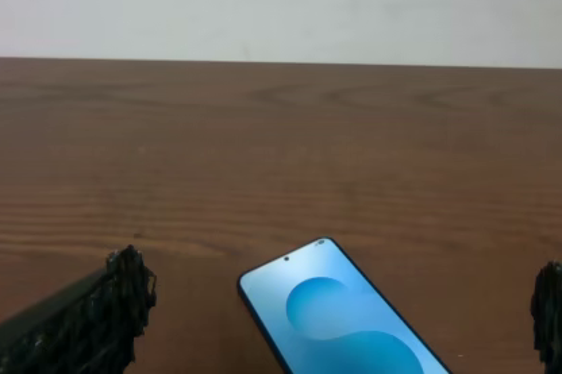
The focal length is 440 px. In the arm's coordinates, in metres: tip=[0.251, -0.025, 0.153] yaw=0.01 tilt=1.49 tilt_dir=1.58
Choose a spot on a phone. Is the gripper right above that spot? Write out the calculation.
Phone: pixel (334, 328)
Spot straight below the gripper: below the image
Offset right in the image: about 0.006 m
Offset up in the image: about 0.100 m
Image right, in the arm's axes = (cos(yaw), sin(yaw)) = (cos(0.01), sin(0.01)) = (1.000, 0.010)
Image up, in the arm's axes = (-sin(yaw), cos(yaw)) = (-0.010, 1.000)
Move = offset right * image right + offset up * image up = 0.006 * (1.000, 0.010) + 0.100 * (-0.010, 1.000) = (0.005, 0.100) m
New position = tip + move = (0.251, -0.025) + (0.005, 0.100) = (0.256, 0.075) m
Distance to move = sqrt(0.005^2 + 0.100^2) = 0.100 m
Lined up (within 0.02 m)? 0.100 >= 0.02, so no
